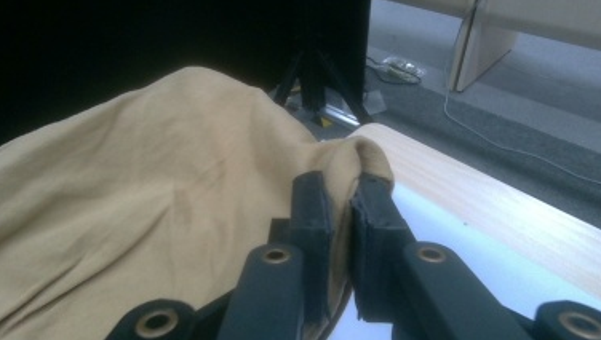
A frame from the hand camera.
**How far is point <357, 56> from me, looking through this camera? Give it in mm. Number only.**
1313

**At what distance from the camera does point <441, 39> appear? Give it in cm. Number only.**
204.0

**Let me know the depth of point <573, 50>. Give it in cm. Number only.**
184.6

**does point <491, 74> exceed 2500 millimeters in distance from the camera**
No

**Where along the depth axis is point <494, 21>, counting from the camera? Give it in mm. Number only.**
1388

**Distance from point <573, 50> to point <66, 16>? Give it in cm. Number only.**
227.7

